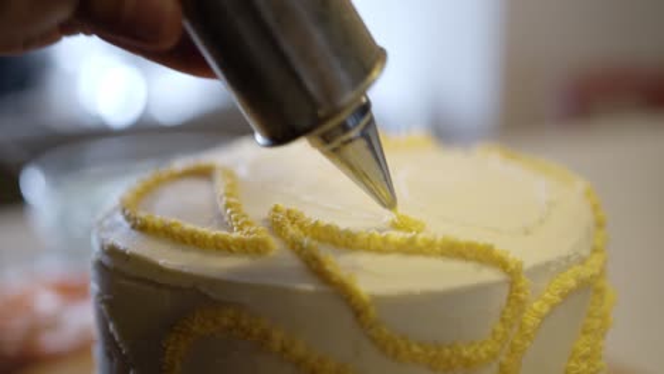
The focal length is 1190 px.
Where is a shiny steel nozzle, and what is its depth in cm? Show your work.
Position in the image: (359, 153)
Edge pixels: (339, 122), (393, 208)
Size in pixels = sqrt((393 - 339)^2 + (208 - 122)^2) = 102 px
Actual size ≈ 2.6 cm
Depth = focal length * actual size / size in pixels = 1190 * 2.6 / 102 = 30.3 cm
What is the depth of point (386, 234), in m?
0.312
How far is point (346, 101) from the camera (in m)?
0.290
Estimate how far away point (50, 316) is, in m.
0.456
